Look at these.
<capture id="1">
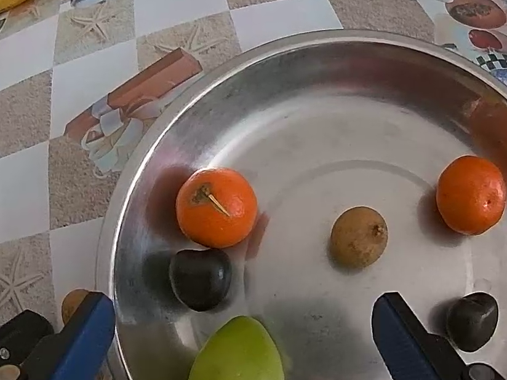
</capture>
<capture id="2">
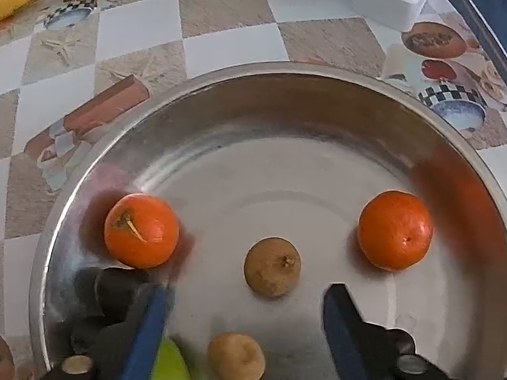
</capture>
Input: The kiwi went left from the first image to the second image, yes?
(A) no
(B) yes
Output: B
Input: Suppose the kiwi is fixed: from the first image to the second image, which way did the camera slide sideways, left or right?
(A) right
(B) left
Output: A
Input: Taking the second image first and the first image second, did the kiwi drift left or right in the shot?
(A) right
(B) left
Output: A
